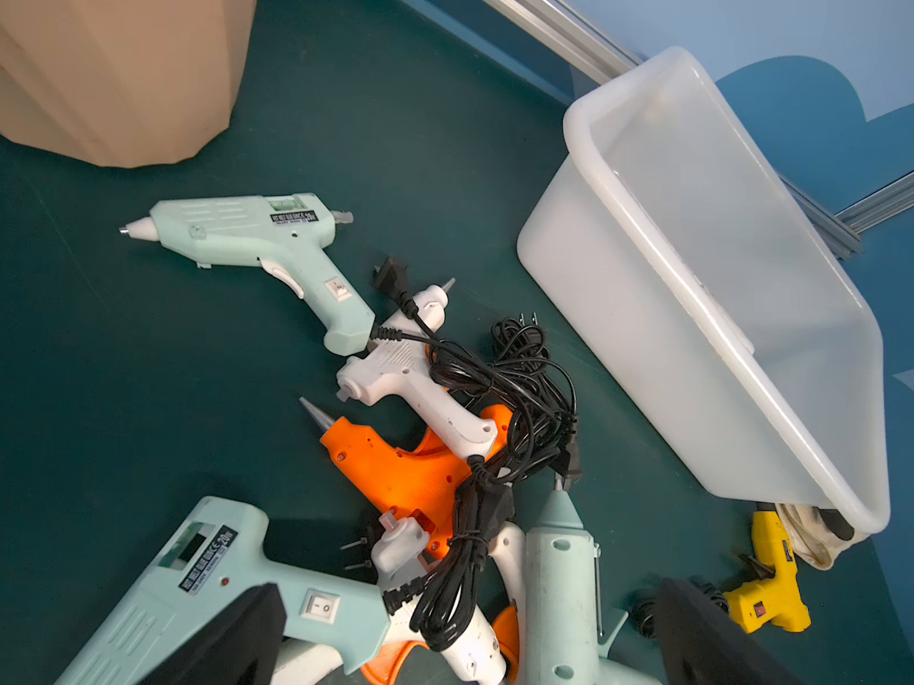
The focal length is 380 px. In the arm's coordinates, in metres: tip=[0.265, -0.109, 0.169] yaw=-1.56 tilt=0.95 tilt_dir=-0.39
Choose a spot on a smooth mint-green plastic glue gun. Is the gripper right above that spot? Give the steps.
Smooth mint-green plastic glue gun: at (276, 234)
Going straight down, the gripper lands at: (342, 556)
Offset right in the picture ≈ -0.065 m
Offset up in the picture ≈ 0.166 m
Picture right, in the arm's axes = (cos(yaw), sin(yaw)) = (cos(-1.56), sin(-1.56)) = (0.011, -1.000)
Picture up, in the arm's axes = (-sin(yaw), cos(yaw)) = (1.000, 0.011)
Move = offset right × picture right + offset up × picture up = -0.065 × (0.011, -1.000) + 0.166 × (1.000, 0.011) = (0.165, 0.067) m
New position = tip + move = (0.265, -0.109) + (0.165, 0.067) = (0.430, -0.042) m
Distance to move = √(0.165² + 0.067²) = 0.178 m
Lined up (within 0.02 m)? 0.178 ≥ 0.02, so no
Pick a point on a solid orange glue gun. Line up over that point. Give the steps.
Solid orange glue gun: at (409, 483)
Going straight down, the gripper lands at: (342, 556)
Offset right in the picture ≈ 0.028 m
Offset up in the picture ≈ 0.037 m
Picture right, in the arm's axes = (cos(yaw), sin(yaw)) = (cos(-1.56), sin(-1.56)) = (0.011, -1.000)
Picture up, in the arm's axes = (-sin(yaw), cos(yaw)) = (1.000, 0.011)
Move = offset right × picture right + offset up × picture up = 0.028 × (0.011, -1.000) + 0.037 × (1.000, 0.011) = (0.037, -0.028) m
New position = tip + move = (0.265, -0.109) + (0.037, -0.028) = (0.302, -0.137) m
Distance to move = √(0.037² + (-0.028)²) = 0.046 m
Already lined up (within 0.02 m)? 0.046 ≥ 0.02, so no
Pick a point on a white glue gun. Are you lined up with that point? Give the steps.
White glue gun: at (394, 372)
Going straight down, the gripper lands at: (342, 556)
Offset right in the picture ≈ 0.012 m
Offset up in the picture ≈ 0.097 m
Picture right, in the arm's axes = (cos(yaw), sin(yaw)) = (cos(-1.56), sin(-1.56)) = (0.011, -1.000)
Picture up, in the arm's axes = (-sin(yaw), cos(yaw)) = (1.000, 0.011)
Move = offset right × picture right + offset up × picture up = 0.012 × (0.011, -1.000) + 0.097 × (1.000, 0.011) = (0.097, -0.011) m
New position = tip + move = (0.265, -0.109) + (0.097, -0.011) = (0.362, -0.120) m
Distance to move = √(0.097² + (-0.011)²) = 0.098 m
Lined up (within 0.02 m)? 0.098 ≥ 0.02, so no
